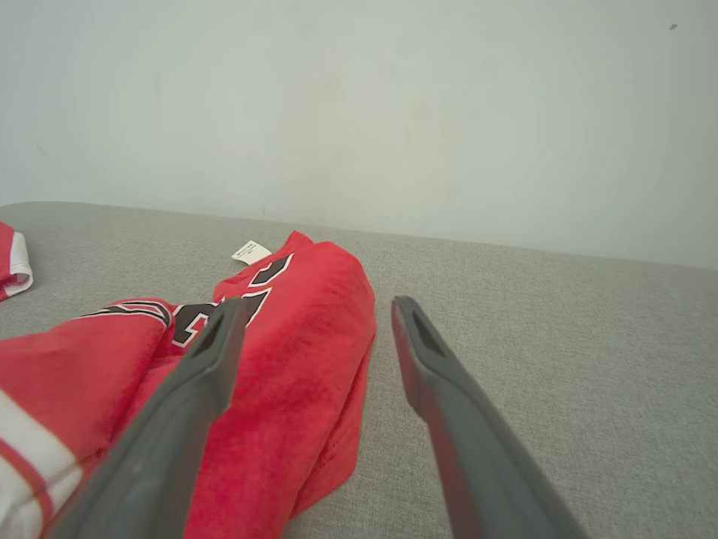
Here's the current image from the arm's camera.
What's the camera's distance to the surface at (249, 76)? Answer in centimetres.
48.3
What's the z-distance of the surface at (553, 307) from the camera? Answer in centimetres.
28.2
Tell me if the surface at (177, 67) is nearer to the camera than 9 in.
No.
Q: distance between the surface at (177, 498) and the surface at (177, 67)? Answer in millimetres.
588
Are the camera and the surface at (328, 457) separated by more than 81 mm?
Yes.
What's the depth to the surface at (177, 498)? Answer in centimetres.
6.0
